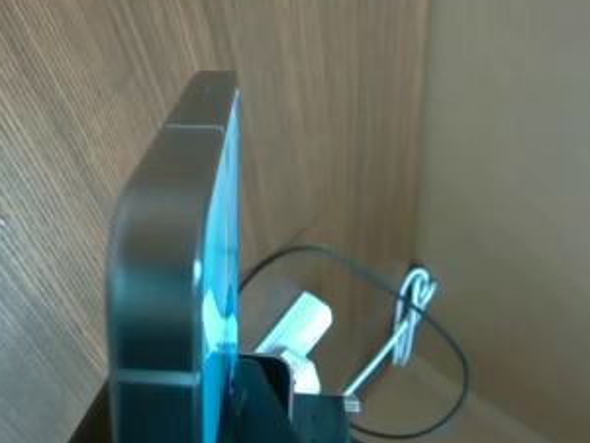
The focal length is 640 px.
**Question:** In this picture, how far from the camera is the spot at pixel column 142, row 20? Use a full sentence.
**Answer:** As far as I can tell, the spot at pixel column 142, row 20 is 288 millimeters from the camera.

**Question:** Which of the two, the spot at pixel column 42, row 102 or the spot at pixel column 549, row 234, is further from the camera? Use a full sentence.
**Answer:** Of the two, the spot at pixel column 42, row 102 and the spot at pixel column 549, row 234, the farther is the spot at pixel column 549, row 234.

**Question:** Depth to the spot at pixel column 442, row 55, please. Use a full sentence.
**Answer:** The depth of the spot at pixel column 442, row 55 is 576 millimeters.

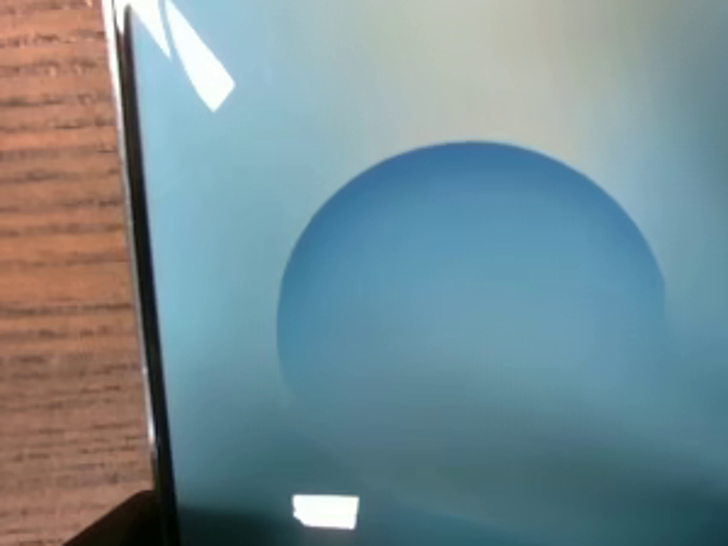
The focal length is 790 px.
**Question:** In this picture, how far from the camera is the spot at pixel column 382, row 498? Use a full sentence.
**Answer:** As far as I can tell, the spot at pixel column 382, row 498 is 87 millimeters from the camera.

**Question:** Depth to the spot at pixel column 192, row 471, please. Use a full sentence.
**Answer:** The depth of the spot at pixel column 192, row 471 is 89 millimeters.

